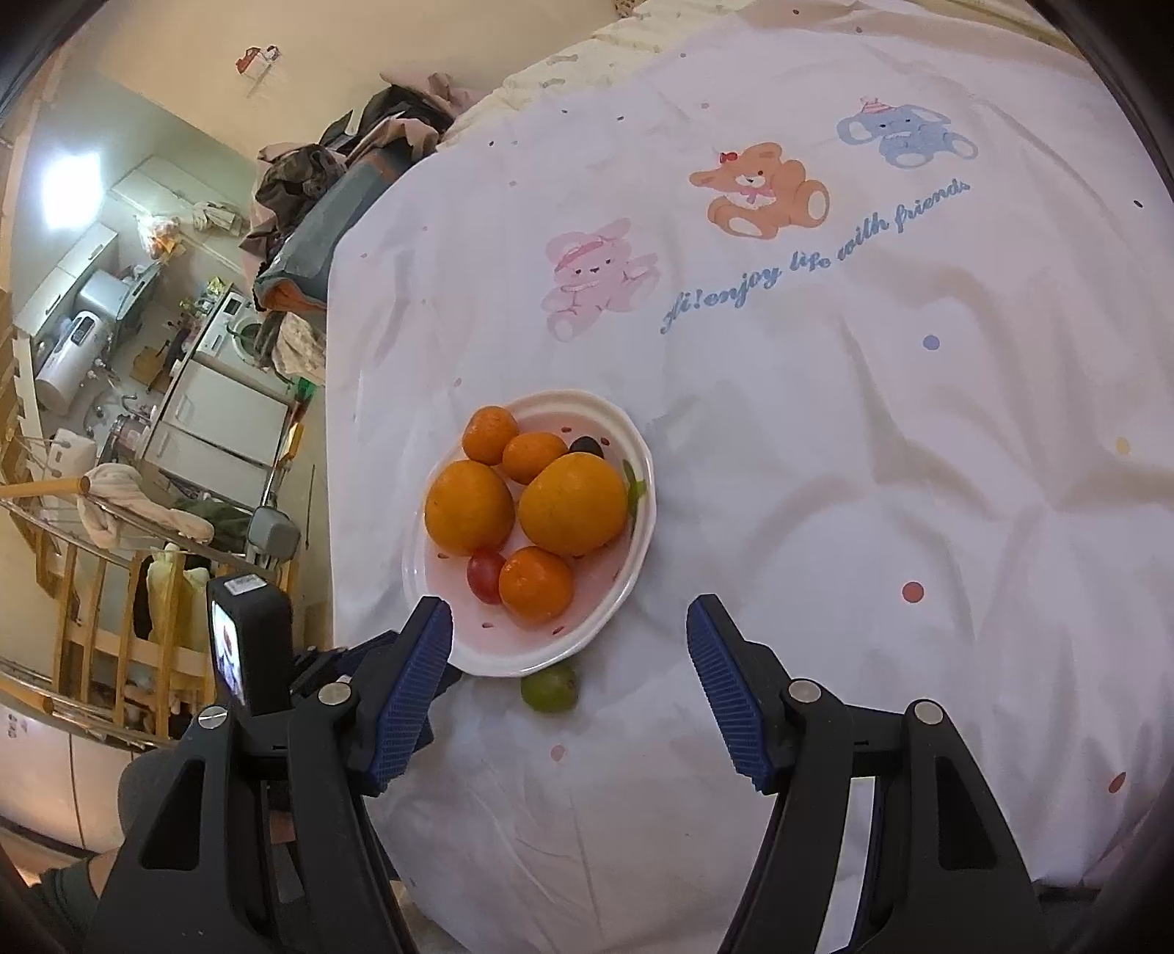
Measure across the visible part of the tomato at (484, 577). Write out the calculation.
Actual span: about 3.3 cm
Edges: (482, 601), (487, 550)
Span in pixels = sqrt((487 - 482)^2 + (601 - 550)^2) = 51 px
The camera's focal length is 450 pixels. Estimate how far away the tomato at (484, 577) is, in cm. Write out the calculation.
Distance from the camera = focal length * actual span / span in pixels = 450 * 3.3 / 51 = 29.1 cm
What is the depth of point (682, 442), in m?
0.254
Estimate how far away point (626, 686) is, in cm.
22.0
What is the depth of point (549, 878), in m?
0.180
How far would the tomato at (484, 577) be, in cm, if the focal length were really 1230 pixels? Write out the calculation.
Distance from the camera = focal length * actual span / span in pixels = 1230 * 3.3 / 51 = 79.6 cm
